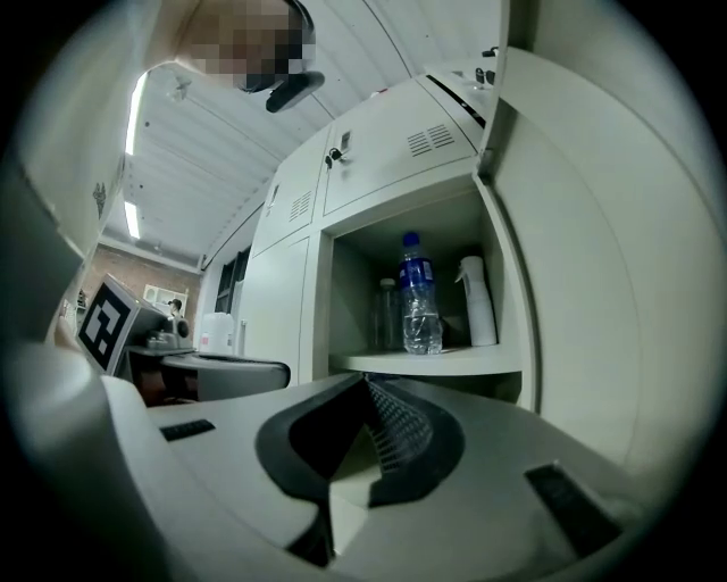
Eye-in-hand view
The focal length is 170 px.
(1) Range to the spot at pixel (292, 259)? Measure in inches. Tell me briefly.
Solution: About 12.0in from the camera.
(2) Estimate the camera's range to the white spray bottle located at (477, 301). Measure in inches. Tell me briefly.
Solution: 12.7in.
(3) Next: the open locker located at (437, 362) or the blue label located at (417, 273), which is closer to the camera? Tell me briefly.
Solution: The open locker.
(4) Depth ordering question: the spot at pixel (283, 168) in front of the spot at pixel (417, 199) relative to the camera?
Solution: no
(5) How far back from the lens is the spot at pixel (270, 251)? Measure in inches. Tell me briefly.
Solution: The camera is 14.4in from the spot at pixel (270, 251).
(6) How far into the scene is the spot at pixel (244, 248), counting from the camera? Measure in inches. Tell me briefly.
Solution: 94.8in, roughly.
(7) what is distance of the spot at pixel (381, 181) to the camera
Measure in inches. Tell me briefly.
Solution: It's roughly 9.2in from the lens.
